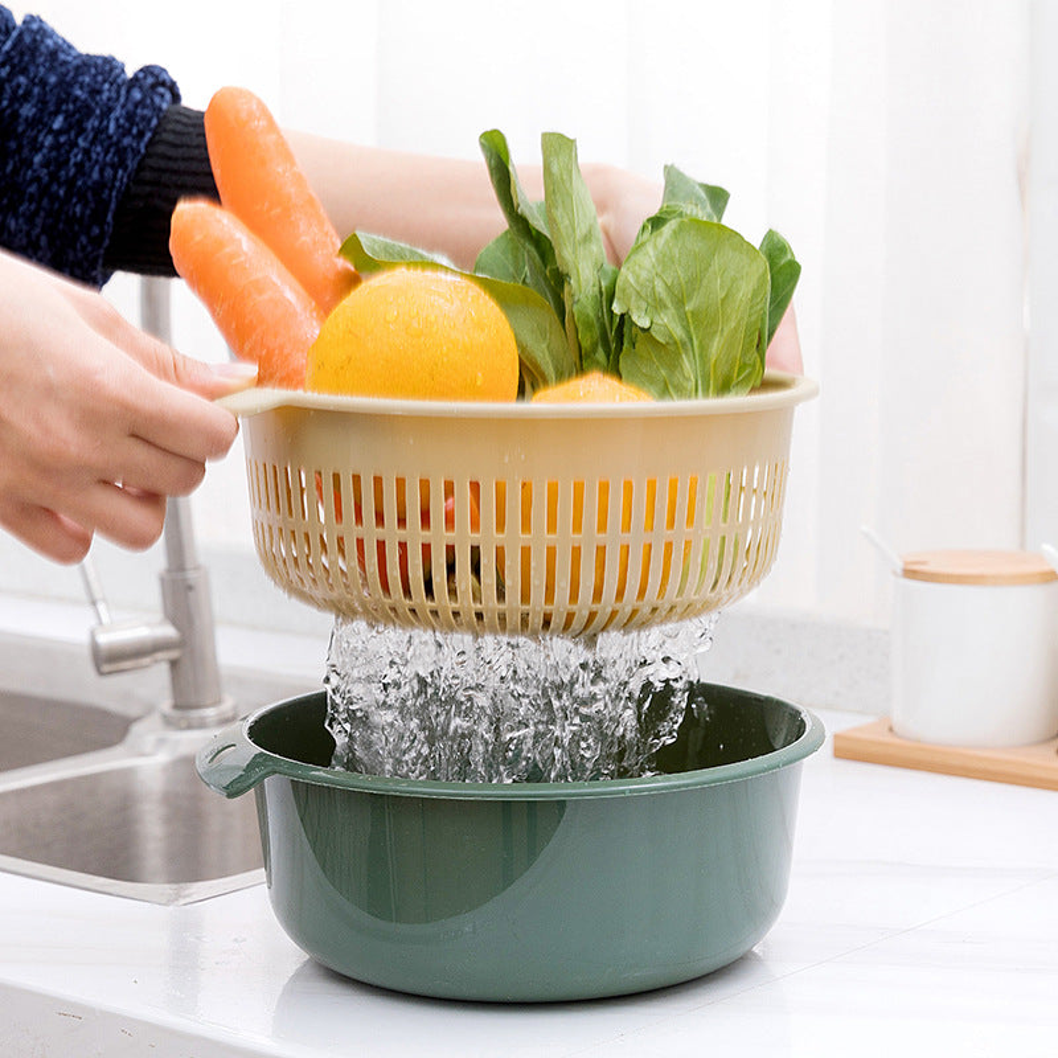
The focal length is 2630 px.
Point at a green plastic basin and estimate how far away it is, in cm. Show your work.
Position in the image: (525, 858)
Opposite edges: (266, 864), (790, 853)
Apparent span = √((790 - 266)² + (864 - 853)²) = 524 px
Physical span ≈ 20.0 cm
Distance from the camera = focal length · physical span / apparent span = 2630 · 20.0 / 524 = 100.4 cm
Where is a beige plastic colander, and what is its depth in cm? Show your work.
Position in the image: (517, 504)
Opposite edges: (251, 508), (779, 504)
Apparent span = √((779 - 251)² + (508 - 504)²) = 528 px
Physical span ≈ 19.2 cm
Distance from the camera = focal length · physical span / apparent span = 2630 · 19.2 / 528 = 95.6 cm
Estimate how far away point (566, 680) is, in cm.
105.3
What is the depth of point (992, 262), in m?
1.447
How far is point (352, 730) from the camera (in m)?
1.083
